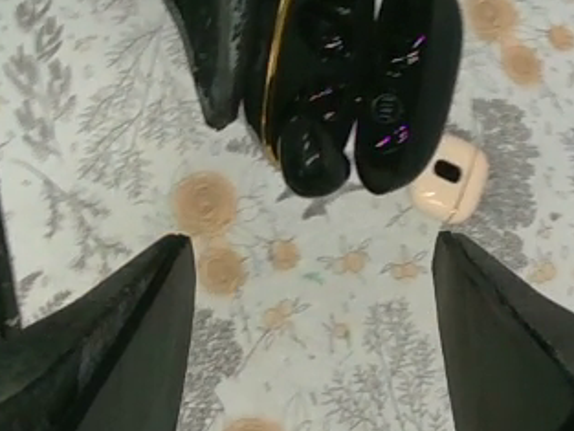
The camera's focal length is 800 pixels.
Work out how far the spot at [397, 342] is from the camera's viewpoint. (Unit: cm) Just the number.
49.5
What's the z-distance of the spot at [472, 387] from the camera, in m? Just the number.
0.117
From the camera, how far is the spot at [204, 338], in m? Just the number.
0.474
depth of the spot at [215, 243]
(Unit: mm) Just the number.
482
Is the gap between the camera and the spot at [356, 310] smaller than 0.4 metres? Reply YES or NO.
NO.
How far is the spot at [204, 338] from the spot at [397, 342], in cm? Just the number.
11.8
